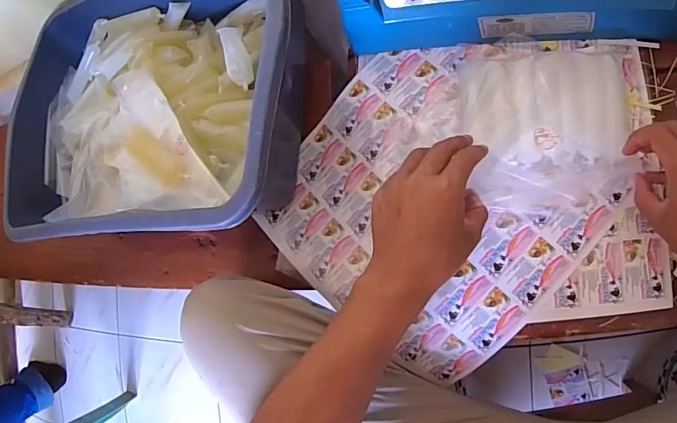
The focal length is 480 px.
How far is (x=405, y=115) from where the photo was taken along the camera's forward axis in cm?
50.9

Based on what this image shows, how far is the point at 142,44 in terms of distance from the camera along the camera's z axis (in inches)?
23.76

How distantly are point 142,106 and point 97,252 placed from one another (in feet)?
0.80

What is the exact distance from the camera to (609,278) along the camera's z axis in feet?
1.35

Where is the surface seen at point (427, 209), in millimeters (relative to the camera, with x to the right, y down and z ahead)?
(70, -1, 369)

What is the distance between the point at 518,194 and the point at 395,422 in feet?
0.85

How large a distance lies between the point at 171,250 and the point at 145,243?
4.4 centimetres

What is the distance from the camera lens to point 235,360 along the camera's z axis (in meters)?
0.42

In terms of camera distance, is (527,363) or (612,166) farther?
(527,363)

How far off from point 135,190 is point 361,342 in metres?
0.32

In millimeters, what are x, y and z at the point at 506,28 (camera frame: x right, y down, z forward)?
(171, -192, 451)

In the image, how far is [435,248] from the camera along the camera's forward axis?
0.37 m

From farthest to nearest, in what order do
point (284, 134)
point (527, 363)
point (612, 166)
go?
point (527, 363), point (284, 134), point (612, 166)

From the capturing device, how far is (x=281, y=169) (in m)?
0.56

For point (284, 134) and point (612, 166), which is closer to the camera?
point (612, 166)

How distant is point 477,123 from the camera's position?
17.89 inches

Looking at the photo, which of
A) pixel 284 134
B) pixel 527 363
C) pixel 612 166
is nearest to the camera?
pixel 612 166

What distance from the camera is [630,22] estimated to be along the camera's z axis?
1.302ft

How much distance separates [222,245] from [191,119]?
15.8 cm

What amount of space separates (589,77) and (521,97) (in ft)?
0.25

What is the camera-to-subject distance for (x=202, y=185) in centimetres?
51.2

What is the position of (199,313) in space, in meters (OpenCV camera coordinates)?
(-0.133, 0.095, 0.429)
